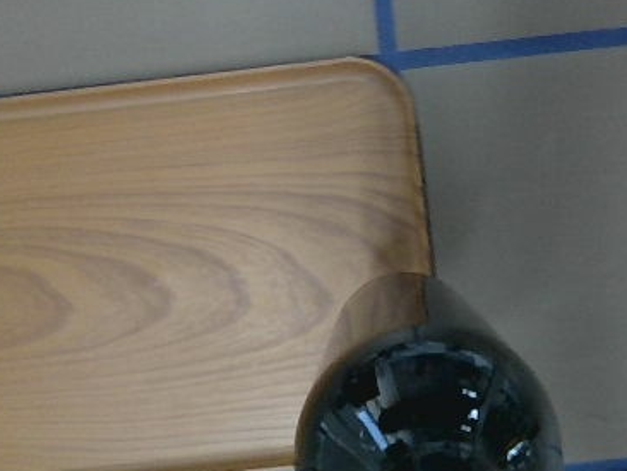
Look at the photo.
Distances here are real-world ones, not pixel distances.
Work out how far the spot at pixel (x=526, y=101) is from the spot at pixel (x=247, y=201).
The real-world distance between the spot at pixel (x=526, y=101) and the spot at pixel (x=247, y=201) is approximately 165 mm.
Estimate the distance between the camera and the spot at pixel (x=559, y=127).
Looking through the camera, the spot at pixel (x=559, y=127) is about 434 mm away.
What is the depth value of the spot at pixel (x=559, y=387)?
The distance from the camera to the spot at pixel (x=559, y=387) is 440 mm.
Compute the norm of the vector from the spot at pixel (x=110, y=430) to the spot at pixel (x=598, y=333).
distance from the spot at pixel (x=110, y=430) to the spot at pixel (x=598, y=333) is roughly 288 mm
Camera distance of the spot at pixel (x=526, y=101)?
The spot at pixel (x=526, y=101) is at a depth of 436 mm.
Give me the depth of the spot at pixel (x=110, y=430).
In camera coordinates, the spot at pixel (x=110, y=430) has a depth of 469 mm.
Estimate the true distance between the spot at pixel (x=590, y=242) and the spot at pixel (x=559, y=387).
The distance separating the spot at pixel (x=590, y=242) and the spot at pixel (x=559, y=387) is roughly 85 mm.
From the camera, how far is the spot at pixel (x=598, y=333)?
Judging by eye, the spot at pixel (x=598, y=333) is 436 mm from the camera.
